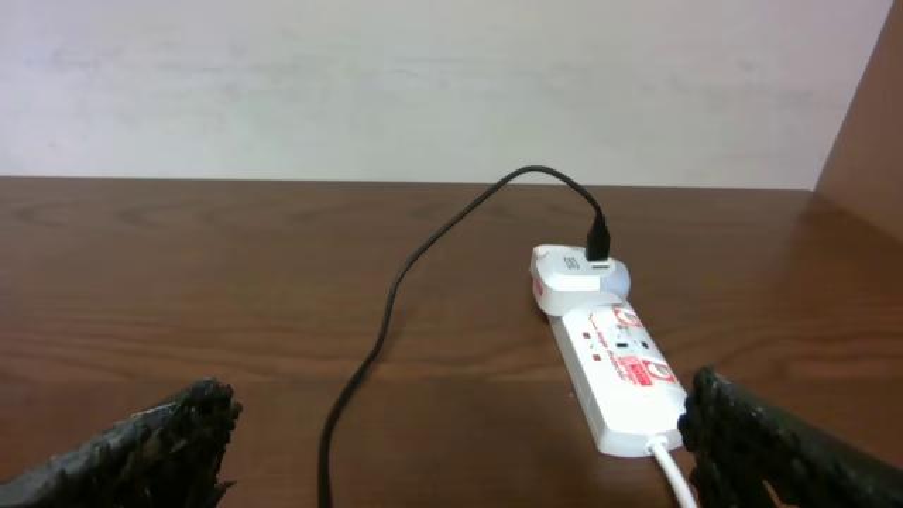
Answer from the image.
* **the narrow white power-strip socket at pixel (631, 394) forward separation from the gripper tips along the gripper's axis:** 14.7 cm
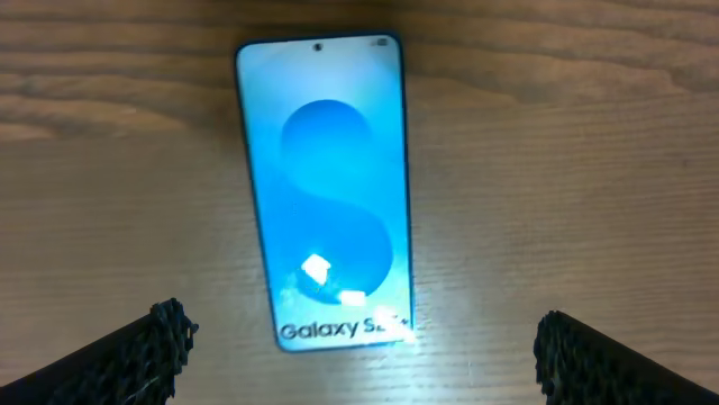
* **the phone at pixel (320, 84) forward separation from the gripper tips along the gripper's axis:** 9.9 cm
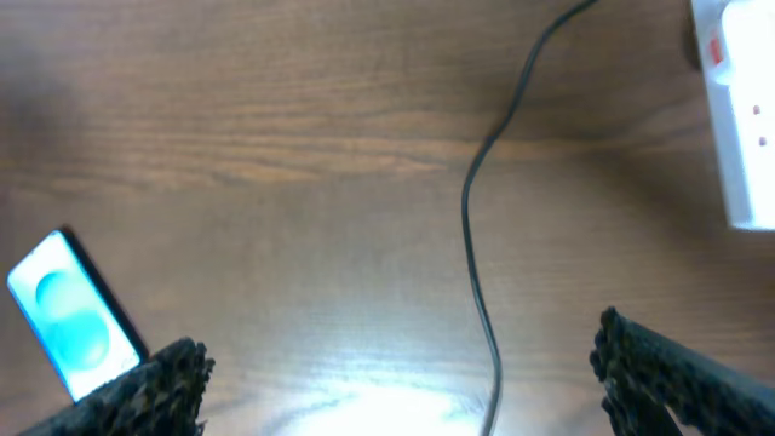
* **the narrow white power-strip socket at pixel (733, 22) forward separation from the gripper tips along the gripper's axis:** 20.9 cm
